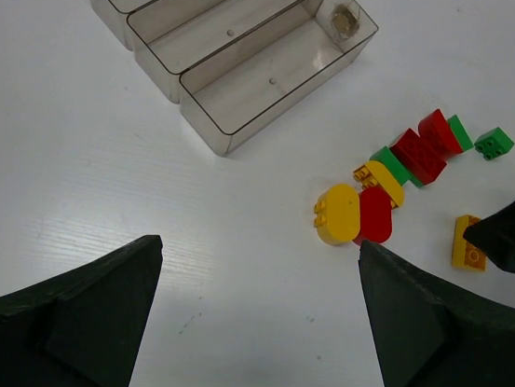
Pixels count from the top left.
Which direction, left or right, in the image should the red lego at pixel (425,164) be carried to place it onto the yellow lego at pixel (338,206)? Left.
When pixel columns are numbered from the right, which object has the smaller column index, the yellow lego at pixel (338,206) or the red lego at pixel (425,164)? The red lego.
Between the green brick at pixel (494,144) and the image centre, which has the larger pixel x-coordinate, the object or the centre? The object.
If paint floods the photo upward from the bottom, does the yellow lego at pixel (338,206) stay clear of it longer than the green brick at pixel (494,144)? No.
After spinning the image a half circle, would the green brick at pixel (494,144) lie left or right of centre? Left.
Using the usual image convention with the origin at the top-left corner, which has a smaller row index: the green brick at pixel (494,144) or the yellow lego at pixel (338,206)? The green brick.
